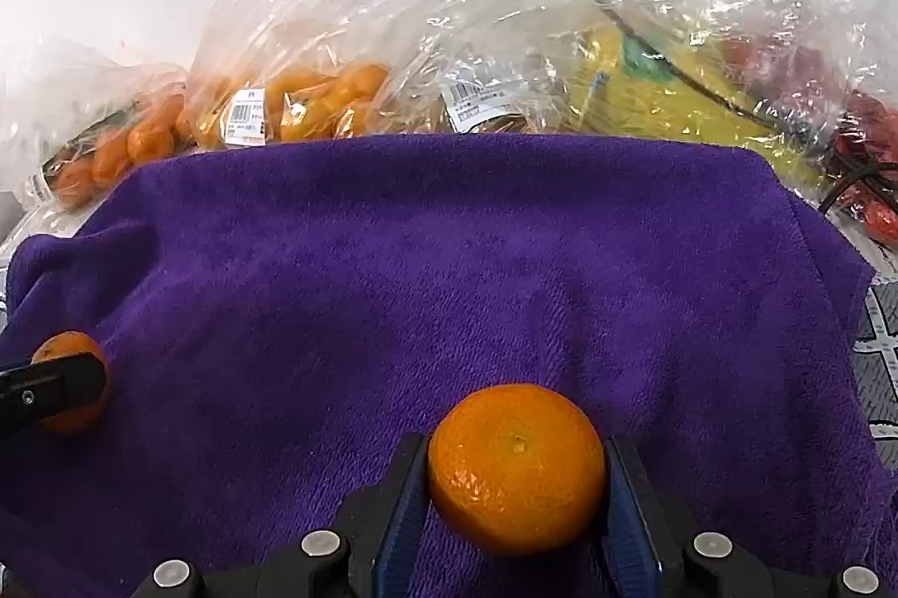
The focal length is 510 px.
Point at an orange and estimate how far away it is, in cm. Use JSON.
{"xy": [517, 470], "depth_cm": 10.0}
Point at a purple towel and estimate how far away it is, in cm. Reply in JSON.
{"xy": [288, 310], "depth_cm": 18.5}
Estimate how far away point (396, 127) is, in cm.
24.0
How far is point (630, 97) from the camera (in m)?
0.216
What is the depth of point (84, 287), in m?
0.185
